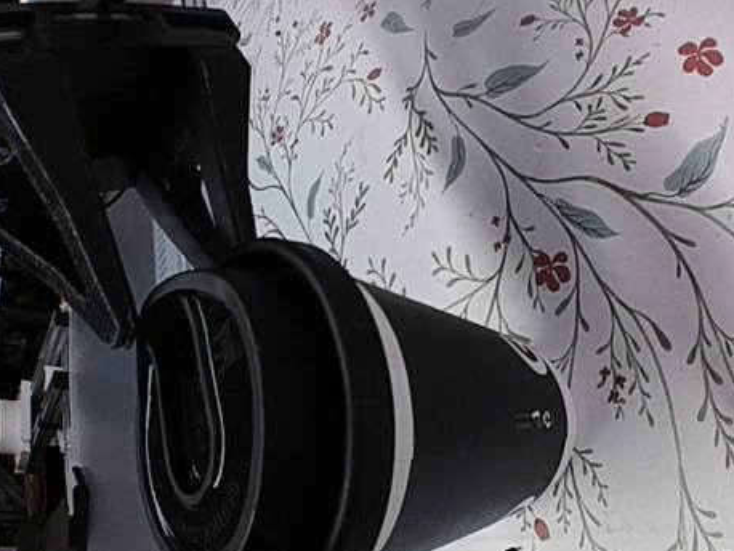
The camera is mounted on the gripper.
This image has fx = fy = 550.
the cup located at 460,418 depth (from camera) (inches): 4.5
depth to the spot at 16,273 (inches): 130.9
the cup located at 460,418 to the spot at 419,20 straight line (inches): 9.2
